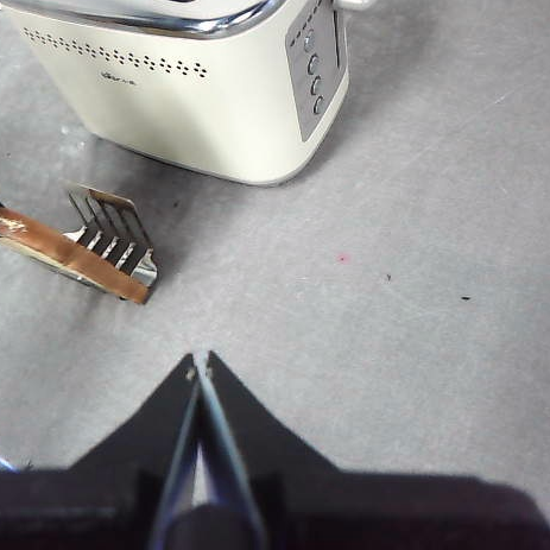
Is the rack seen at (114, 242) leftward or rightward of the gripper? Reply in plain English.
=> Left!
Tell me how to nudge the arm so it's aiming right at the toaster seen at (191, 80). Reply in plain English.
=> Jog 0.006 m left and 0.056 m up.
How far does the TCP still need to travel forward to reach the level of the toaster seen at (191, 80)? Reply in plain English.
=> 0.283 m ahead.
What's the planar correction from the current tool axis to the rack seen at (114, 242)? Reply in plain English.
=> Shift 0.079 m left and 0.087 m down.
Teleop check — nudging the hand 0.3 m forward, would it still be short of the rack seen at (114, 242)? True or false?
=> True
